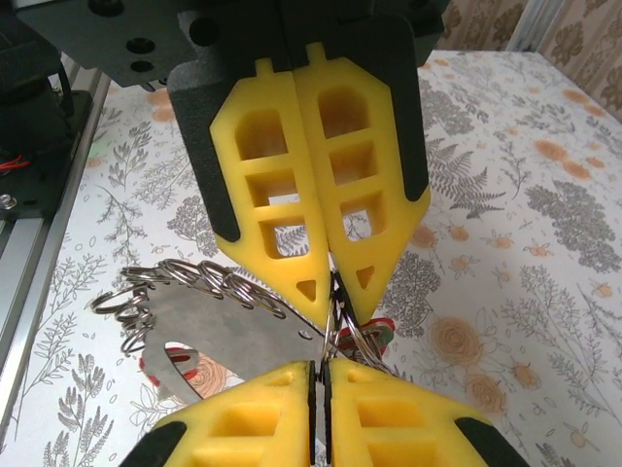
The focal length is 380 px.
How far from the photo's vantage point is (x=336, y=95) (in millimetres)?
84

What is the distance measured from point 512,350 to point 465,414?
0.273 m

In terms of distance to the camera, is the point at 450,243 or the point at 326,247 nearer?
the point at 326,247

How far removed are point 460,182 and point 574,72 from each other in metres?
0.436

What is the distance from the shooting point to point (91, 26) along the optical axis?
0.081 meters

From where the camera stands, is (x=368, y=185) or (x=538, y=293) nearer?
(x=368, y=185)

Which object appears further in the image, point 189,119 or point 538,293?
point 538,293

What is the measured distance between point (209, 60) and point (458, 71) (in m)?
0.619

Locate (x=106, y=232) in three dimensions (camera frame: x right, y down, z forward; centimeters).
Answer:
(-18.3, -0.1, 33.2)

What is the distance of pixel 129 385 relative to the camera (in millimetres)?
252

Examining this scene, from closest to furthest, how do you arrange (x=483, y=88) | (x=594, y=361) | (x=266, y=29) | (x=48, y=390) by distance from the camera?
1. (x=266, y=29)
2. (x=48, y=390)
3. (x=594, y=361)
4. (x=483, y=88)

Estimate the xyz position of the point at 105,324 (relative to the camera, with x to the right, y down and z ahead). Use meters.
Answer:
(-0.154, 0.067, 0.277)

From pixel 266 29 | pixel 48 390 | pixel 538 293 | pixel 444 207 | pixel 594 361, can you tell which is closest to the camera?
pixel 266 29

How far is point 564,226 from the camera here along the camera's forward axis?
39.3 cm

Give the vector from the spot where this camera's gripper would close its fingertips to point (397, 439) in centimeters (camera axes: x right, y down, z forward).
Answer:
(1.2, -0.4, -3.5)

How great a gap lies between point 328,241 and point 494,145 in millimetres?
458

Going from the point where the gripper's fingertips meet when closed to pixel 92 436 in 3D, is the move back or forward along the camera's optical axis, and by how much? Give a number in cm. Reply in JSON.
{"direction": "forward", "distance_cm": 13.8}

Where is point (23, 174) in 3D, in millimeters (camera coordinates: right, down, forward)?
(-274, -55, 354)

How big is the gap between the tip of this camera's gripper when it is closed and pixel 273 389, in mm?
22

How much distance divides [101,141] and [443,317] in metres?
0.389

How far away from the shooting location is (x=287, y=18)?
7.7 centimetres

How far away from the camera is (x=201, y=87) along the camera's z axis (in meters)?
0.081

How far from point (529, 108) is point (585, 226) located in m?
0.230

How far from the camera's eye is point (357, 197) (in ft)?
0.290

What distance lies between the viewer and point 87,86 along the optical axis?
18.73 inches

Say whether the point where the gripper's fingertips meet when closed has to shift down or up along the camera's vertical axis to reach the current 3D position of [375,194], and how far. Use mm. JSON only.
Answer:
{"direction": "up", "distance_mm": 45}

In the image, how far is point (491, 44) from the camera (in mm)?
744
